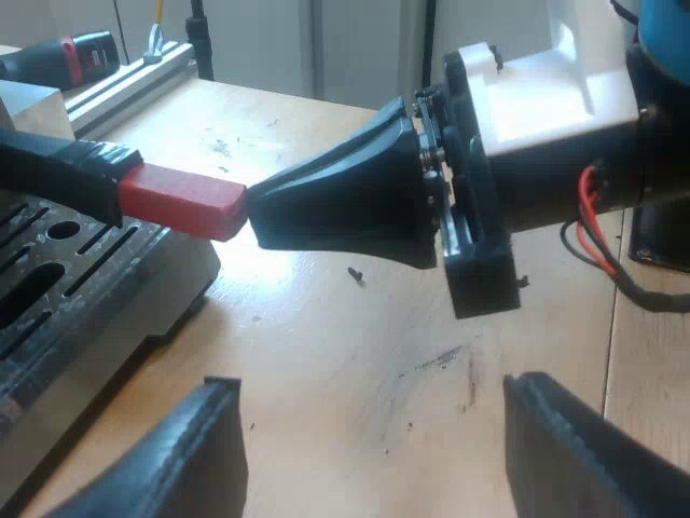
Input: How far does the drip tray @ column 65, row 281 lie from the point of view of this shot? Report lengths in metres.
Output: 0.359m
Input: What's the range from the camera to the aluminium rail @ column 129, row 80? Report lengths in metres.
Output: 0.648m
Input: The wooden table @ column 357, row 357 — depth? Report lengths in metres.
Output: 0.395m
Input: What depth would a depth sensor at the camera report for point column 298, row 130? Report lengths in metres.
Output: 0.628m
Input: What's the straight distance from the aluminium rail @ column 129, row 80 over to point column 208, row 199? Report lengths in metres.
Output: 0.461m
